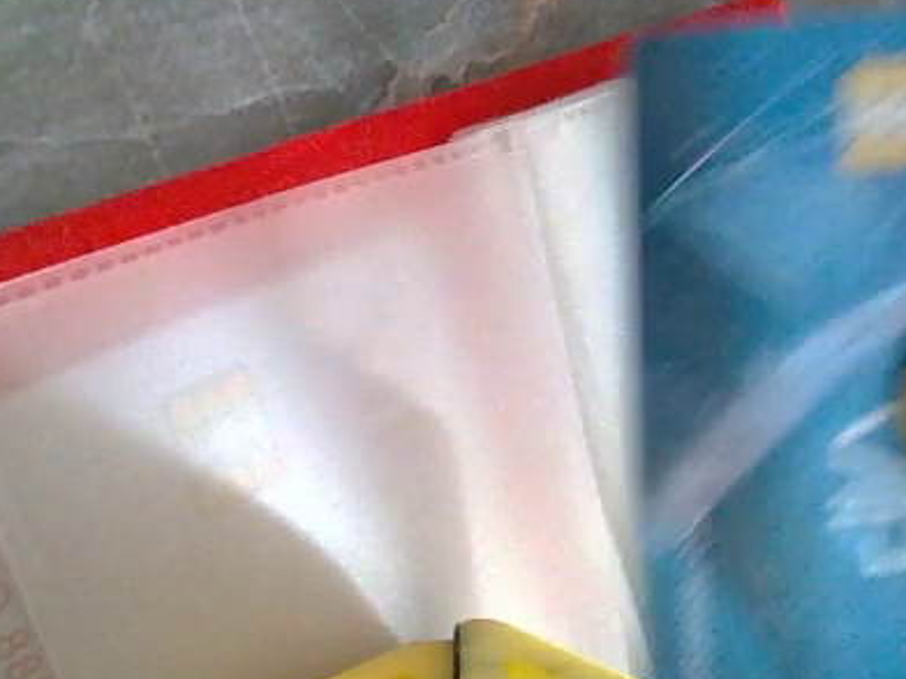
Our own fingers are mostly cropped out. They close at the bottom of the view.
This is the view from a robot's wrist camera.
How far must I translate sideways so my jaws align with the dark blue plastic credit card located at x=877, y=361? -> 0.046 meters right, more or less.
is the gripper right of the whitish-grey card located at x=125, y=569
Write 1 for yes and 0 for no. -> 1
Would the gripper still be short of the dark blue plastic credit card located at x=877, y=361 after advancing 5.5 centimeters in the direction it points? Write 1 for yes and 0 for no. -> 0
